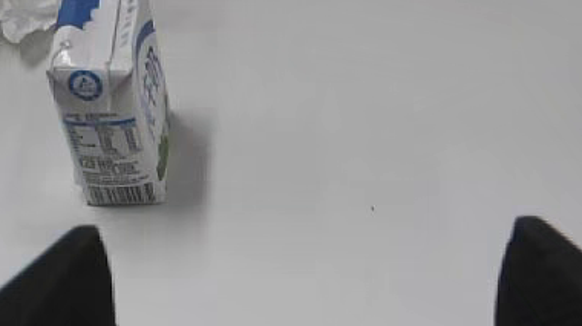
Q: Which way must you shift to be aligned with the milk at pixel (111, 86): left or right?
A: left
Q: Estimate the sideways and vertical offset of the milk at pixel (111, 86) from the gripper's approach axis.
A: 78 mm left, then 38 mm down
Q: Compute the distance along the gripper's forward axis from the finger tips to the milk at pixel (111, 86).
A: 189 mm
